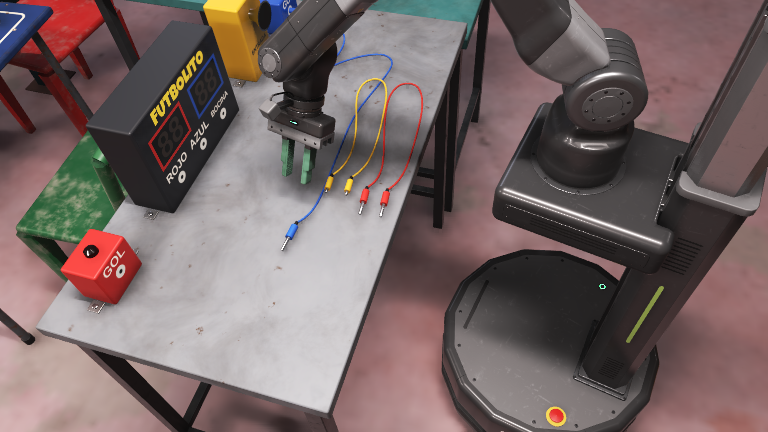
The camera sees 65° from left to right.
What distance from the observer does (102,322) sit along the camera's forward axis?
102.4 centimetres

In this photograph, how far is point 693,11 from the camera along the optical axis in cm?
276.1

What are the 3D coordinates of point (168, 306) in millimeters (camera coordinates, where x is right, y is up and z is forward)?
(-373, -157, 1036)

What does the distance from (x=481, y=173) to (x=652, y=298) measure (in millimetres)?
1168

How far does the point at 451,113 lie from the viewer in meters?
1.76

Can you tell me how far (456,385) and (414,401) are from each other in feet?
0.81

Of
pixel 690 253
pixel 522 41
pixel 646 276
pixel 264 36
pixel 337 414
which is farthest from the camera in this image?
pixel 337 414

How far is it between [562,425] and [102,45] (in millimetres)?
2618

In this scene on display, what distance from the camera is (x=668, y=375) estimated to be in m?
1.75

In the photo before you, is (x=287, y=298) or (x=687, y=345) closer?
(x=287, y=298)

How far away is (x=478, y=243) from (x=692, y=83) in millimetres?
1221

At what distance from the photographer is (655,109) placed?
2.40 m

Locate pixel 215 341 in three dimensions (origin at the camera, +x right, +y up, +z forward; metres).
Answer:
(-0.279, -0.208, 0.991)

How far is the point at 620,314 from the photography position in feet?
4.03

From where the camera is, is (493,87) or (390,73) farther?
(493,87)

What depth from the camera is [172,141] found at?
3.610 ft

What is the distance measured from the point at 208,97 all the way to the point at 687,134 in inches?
74.38

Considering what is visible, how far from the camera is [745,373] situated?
174.0cm

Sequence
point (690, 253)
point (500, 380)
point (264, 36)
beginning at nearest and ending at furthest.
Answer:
point (690, 253) < point (264, 36) < point (500, 380)

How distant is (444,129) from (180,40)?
0.81m

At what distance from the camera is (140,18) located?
2.96 m

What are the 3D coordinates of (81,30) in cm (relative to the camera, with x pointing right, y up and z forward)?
(-110.3, 67.7, 218.3)

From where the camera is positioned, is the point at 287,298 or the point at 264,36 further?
the point at 264,36
